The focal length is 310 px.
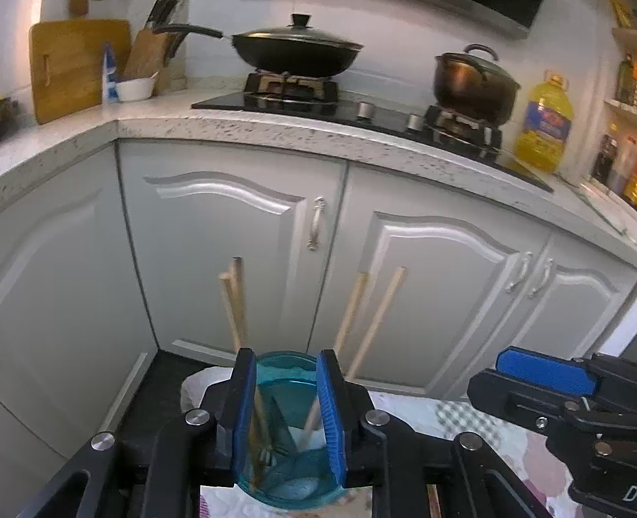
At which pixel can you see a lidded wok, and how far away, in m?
(296, 48), 0.558 m

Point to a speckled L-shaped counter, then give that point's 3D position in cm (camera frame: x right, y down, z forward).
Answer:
(238, 127), at (-12.2, -21.2, 45.6)

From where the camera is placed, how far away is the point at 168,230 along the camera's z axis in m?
0.61

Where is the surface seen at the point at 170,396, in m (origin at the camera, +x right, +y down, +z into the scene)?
(-0.430, 0.401, 0.779)

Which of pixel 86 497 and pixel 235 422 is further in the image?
pixel 235 422

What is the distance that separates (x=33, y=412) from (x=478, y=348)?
1.00m

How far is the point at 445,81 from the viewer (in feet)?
2.02

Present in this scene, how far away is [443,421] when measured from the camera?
14.00 inches

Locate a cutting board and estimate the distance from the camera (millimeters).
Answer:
(78, 68), 523 millimeters

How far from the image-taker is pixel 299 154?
496 millimetres

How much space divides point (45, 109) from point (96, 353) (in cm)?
61.4

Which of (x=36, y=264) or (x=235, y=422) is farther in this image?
(x=36, y=264)

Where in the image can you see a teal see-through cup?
(289,487)

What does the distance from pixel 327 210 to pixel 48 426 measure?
2.233 feet

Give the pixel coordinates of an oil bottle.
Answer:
(545,127)

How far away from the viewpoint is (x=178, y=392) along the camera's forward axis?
31.39 inches

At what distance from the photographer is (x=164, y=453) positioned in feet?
0.18

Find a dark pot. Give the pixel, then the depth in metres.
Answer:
(474, 83), 0.564 metres

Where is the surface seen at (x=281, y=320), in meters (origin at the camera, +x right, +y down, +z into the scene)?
(-0.086, 0.145, 0.722)

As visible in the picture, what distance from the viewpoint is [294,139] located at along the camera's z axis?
1.512 feet

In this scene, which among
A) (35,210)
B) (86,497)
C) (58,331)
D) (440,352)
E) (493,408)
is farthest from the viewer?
(440,352)

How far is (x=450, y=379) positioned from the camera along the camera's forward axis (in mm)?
798

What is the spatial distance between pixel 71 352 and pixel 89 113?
1.765 ft
